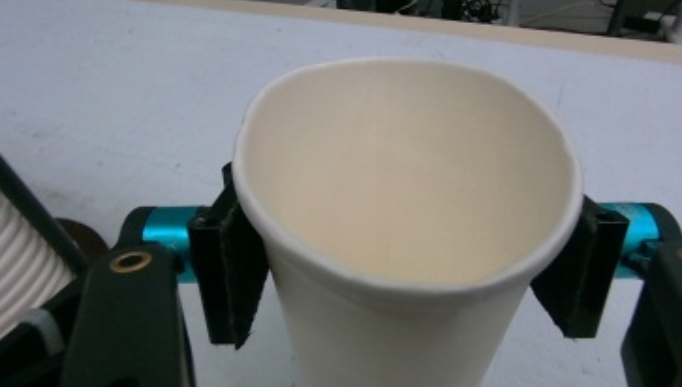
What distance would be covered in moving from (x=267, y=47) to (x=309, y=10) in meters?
0.080

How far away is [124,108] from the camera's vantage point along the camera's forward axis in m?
0.286

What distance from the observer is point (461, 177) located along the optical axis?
0.342ft

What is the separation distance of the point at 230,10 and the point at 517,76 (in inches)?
11.15

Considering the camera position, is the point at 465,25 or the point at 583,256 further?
the point at 465,25

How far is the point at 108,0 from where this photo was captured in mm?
469

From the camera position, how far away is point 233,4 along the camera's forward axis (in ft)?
1.366

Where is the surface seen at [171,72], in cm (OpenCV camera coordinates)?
(-12.9, -9.2, 31.8)

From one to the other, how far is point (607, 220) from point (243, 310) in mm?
74

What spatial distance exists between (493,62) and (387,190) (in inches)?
8.00

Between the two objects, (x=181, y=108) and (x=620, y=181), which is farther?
(x=181, y=108)

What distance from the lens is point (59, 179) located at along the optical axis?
23.5 cm

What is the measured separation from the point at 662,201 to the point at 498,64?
139 mm

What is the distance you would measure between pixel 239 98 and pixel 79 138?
102mm

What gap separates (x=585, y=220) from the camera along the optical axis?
76 mm

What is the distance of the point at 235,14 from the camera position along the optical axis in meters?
0.394

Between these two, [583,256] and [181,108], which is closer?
[583,256]

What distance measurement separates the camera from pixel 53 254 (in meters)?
0.150

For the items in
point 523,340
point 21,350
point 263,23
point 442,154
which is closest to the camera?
point 21,350

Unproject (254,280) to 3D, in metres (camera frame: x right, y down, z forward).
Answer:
(-0.019, 0.019, 0.091)

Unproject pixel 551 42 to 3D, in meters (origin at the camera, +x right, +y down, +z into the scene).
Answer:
(0.152, -0.109, 0.289)

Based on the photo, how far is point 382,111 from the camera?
4.30 inches

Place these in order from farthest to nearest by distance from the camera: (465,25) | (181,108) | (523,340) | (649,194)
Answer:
(465,25) → (181,108) → (649,194) → (523,340)
